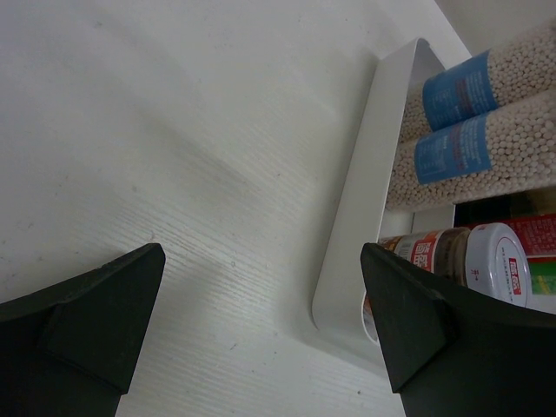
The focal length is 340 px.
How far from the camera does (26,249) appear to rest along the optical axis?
13.9cm

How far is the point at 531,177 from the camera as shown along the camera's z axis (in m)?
0.209

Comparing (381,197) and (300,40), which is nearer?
(381,197)

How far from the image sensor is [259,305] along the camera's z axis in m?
0.202

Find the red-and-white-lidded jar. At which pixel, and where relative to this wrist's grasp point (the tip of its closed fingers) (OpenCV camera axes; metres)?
[473, 260], offset (0.114, 0.009, 0.032)

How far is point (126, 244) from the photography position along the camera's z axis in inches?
6.42

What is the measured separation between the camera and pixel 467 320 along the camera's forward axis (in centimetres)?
6.9

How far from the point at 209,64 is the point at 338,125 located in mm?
116

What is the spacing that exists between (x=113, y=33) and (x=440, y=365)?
20.5 centimetres

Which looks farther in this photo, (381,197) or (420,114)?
(420,114)

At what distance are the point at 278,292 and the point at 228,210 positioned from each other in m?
0.060

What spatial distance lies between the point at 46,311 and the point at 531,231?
31.2 cm

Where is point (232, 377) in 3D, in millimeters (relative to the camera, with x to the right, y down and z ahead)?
(-21, 90, 184)

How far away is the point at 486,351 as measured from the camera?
62mm

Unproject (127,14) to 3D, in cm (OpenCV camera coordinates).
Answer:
(-7.9, -10.9, 18.3)

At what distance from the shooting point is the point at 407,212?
0.290m

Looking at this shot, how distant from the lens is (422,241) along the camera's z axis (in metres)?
0.211

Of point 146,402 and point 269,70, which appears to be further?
point 269,70

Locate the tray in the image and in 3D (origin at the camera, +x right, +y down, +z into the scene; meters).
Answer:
[358,204], at (0.061, -0.006, 0.238)
